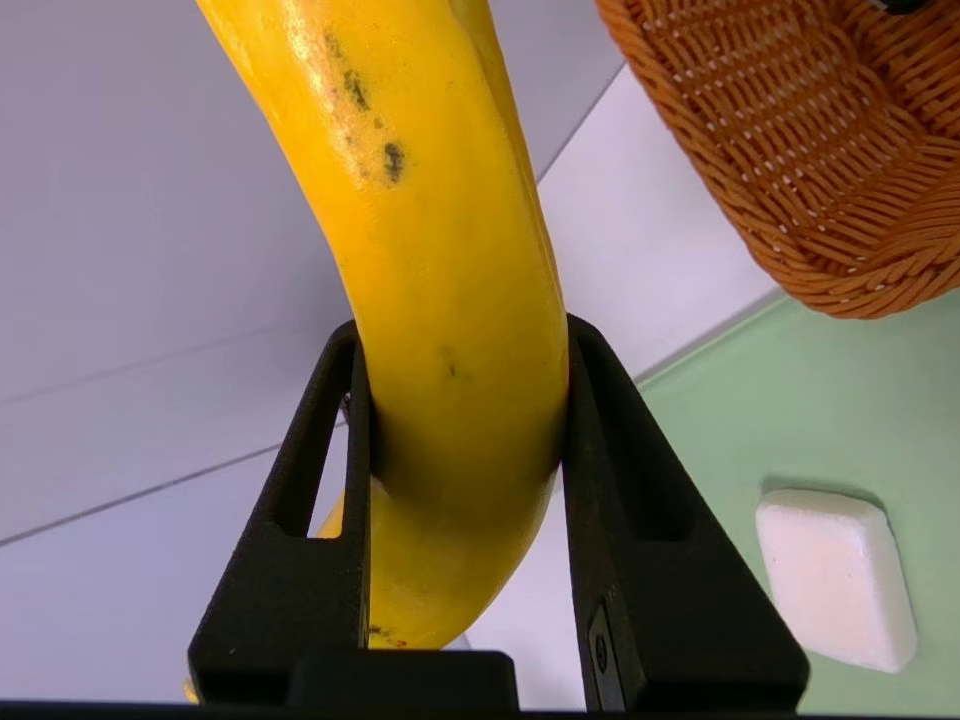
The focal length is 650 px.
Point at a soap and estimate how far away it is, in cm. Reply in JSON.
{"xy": [830, 553], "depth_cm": 32.2}
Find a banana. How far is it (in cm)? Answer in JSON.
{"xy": [377, 76], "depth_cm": 7.4}
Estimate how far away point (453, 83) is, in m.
0.076
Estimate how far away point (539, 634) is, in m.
0.677
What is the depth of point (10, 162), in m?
0.284
